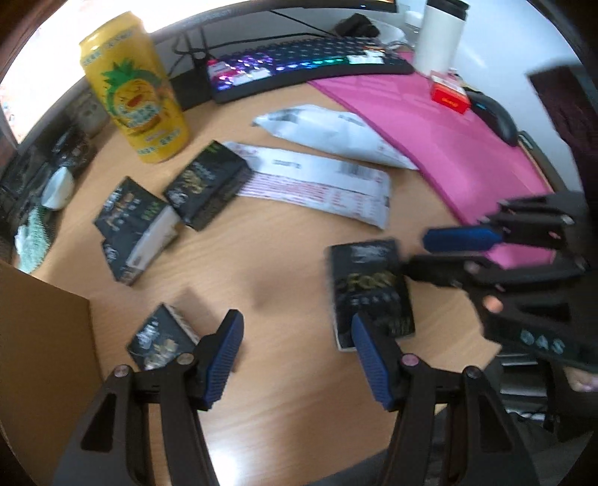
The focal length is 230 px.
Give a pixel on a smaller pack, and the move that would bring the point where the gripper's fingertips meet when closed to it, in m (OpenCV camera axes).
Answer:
(161,336), offset (-0.080, 0.015, -0.017)

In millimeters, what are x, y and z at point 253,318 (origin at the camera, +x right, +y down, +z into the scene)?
(-27, 40, 138)

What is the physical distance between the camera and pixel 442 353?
0.402 ft

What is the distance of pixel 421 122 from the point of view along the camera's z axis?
7.85 inches

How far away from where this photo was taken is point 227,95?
0.699 ft

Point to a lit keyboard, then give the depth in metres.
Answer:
(310,63), 0.220 metres

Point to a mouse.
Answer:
[493,116]

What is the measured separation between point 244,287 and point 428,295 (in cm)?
12.4

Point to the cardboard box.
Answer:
(40, 354)

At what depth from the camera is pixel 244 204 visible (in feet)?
0.549

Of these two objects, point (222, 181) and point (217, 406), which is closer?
point (217, 406)

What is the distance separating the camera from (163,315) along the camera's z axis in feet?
0.383

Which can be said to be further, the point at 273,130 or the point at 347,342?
the point at 273,130

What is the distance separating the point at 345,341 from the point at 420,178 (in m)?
0.151

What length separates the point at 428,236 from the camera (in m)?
0.138

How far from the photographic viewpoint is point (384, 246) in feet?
0.435

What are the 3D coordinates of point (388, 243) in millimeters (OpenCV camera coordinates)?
(56, -6, 133)

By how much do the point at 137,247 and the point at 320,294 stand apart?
0.391 ft

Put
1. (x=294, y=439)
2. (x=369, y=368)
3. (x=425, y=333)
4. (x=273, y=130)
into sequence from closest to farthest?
(x=369, y=368), (x=294, y=439), (x=425, y=333), (x=273, y=130)

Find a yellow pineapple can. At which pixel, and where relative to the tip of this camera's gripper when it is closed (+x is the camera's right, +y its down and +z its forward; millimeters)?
[135,93], offset (-126, -159, -17)

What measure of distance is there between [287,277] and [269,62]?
0.270 meters

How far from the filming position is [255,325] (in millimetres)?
136

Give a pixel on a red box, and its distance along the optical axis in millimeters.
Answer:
(448, 93), 199 millimeters
